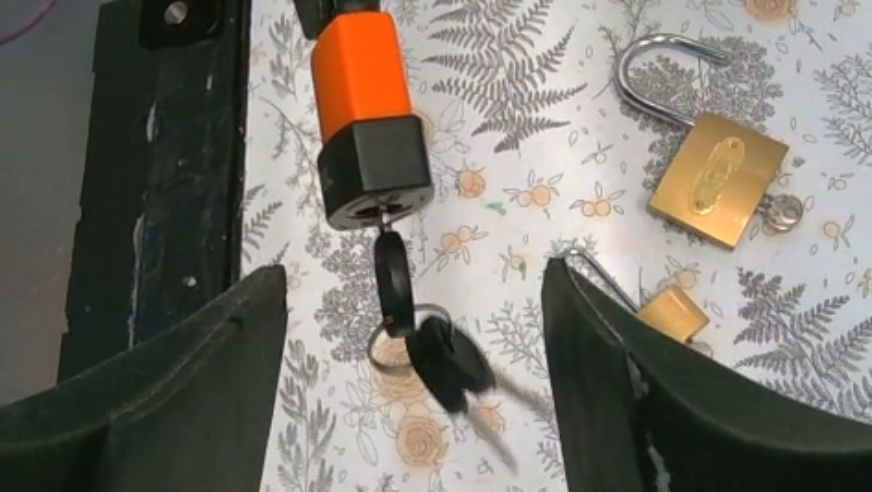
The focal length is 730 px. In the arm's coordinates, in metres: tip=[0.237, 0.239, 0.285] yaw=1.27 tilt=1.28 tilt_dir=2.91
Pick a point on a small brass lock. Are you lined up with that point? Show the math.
Small brass lock: at (710, 191)
Spot straight below the gripper: (424, 292)
Gap right in the image ≈ 0.098 m
Gap up in the image ≈ 0.111 m
Image right, in the arm's axes = (cos(yaw), sin(yaw)) = (cos(1.27), sin(1.27)) = (0.296, 0.955)
Image up, in the arm's axes = (-sin(yaw), cos(yaw)) = (-0.955, 0.296)
Move = gap right * image right + gap up * image up = 0.098 * (0.296, 0.955) + 0.111 * (-0.955, 0.296) = (-0.077, 0.126) m
New position = tip + move = (0.237, 0.239) + (-0.077, 0.126) = (0.160, 0.365) m
Distance to move = sqrt((-0.077)^2 + 0.126^2) = 0.148 m
Lined up (within 0.02 m)? 0.148 >= 0.02, so no
